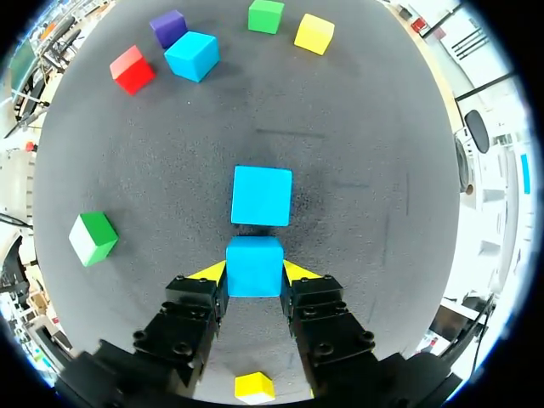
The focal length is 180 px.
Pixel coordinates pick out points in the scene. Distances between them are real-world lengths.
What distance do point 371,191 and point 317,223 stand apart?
5.7 centimetres

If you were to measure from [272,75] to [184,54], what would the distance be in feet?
0.240

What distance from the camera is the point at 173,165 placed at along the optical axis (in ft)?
0.383

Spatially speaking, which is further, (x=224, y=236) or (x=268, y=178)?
(x=224, y=236)

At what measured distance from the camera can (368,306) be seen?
0.130 m

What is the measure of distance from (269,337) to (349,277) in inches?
3.42

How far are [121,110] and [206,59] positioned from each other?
0.089 meters

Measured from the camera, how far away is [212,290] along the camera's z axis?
65 mm

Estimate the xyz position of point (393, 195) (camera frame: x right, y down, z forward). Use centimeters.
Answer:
(12.3, -0.3, 13.2)

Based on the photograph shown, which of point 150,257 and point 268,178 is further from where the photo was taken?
point 150,257

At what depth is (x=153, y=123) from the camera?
115mm

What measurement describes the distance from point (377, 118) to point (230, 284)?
0.181 metres

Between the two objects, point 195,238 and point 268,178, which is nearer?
point 268,178

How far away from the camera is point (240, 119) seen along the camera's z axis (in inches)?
4.77

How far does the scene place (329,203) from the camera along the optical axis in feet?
0.414

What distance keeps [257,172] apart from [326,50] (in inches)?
6.32

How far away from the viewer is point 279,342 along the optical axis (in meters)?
0.122

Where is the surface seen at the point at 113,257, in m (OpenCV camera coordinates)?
(-0.127, 0.051, 0.110)

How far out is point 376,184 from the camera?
0.427 feet

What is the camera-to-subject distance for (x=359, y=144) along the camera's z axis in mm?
129

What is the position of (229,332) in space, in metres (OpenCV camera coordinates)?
(-0.026, 0.114, 0.118)
